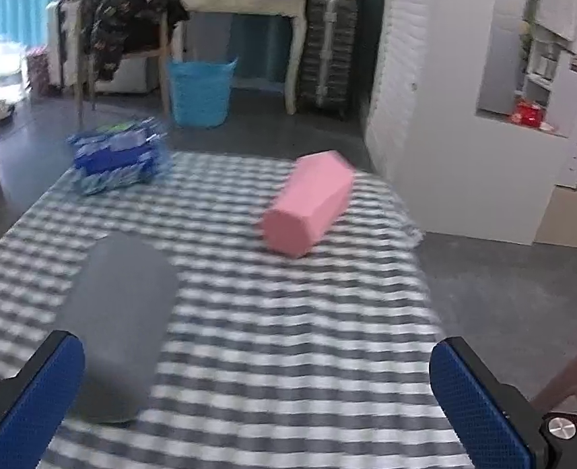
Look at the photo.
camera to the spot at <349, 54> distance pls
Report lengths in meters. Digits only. 2.144
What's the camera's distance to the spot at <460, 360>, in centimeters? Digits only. 9.6
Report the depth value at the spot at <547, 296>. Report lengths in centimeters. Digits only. 116.5
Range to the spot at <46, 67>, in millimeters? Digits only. 2322
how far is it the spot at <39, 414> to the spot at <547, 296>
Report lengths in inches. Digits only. 56.2
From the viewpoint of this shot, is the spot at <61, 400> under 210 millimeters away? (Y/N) Y.
